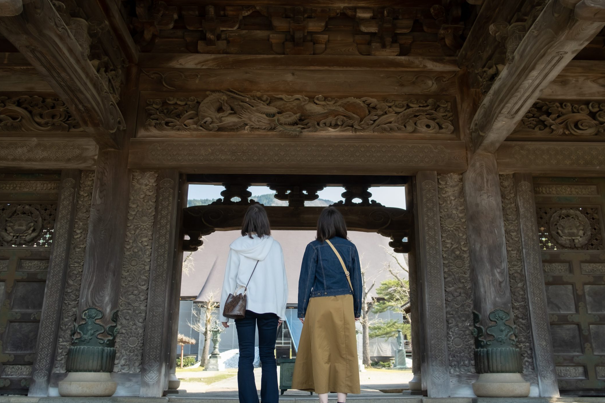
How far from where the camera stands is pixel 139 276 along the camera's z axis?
5.58 meters

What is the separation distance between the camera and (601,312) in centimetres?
569

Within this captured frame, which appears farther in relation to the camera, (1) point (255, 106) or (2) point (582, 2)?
(1) point (255, 106)

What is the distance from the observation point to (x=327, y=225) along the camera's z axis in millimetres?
3656

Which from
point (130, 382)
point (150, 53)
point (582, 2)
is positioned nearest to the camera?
point (582, 2)

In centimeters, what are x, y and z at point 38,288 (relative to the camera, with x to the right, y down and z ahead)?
(-254, 84, 570)

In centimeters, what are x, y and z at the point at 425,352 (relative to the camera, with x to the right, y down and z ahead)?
(114, 141, 551)

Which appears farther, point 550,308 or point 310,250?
point 550,308

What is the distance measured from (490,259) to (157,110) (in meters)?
3.65

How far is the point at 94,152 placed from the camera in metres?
5.90

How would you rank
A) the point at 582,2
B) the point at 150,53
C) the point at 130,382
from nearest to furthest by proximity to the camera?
the point at 582,2, the point at 130,382, the point at 150,53

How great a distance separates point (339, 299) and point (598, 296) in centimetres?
350

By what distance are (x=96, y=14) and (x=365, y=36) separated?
108 inches

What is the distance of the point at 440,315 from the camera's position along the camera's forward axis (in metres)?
5.51

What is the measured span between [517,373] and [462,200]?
1693mm

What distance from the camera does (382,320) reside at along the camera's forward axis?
958 inches

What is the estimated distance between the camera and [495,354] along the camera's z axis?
520cm

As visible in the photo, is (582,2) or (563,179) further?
(563,179)

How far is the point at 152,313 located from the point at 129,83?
2427 millimetres

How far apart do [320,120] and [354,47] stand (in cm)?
92

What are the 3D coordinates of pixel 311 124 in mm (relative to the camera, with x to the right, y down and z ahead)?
(97, -795, 6059)

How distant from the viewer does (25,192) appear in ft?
19.7

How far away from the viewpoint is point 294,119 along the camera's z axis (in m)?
6.05
